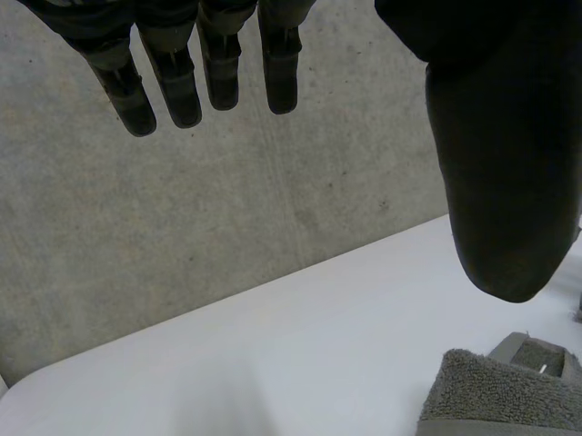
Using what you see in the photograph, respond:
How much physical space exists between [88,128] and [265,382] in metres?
0.488

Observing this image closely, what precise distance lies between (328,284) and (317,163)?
0.788 ft

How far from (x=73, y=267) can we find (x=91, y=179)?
6.21 inches

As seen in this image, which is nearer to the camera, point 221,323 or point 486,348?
point 486,348

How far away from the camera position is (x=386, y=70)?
72.6 centimetres

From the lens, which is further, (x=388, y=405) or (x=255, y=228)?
(x=255, y=228)

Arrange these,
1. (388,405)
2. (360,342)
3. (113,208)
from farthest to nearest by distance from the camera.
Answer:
(113,208), (360,342), (388,405)

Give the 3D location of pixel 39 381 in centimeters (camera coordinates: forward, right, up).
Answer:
(59.2, -42.2, -26.9)

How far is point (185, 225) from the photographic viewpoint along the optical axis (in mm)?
660

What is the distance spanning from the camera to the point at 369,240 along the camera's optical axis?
791 millimetres

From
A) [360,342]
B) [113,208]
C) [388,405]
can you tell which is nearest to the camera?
[388,405]

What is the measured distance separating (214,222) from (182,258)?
0.089m

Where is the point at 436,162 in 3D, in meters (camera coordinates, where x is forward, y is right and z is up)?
(0.809, 0.330, 0.134)

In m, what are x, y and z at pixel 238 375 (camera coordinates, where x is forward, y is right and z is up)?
(0.505, -0.075, -0.220)

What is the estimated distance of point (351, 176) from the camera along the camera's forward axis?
74.7 centimetres

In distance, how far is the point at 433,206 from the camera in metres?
0.828

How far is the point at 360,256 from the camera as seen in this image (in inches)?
29.37

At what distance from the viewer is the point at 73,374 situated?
0.587 meters

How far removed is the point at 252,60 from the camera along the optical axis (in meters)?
0.642

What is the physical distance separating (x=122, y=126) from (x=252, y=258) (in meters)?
0.333

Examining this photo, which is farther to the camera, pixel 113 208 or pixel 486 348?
pixel 113 208

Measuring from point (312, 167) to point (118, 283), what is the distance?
0.425 meters

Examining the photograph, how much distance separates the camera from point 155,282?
2.177 ft
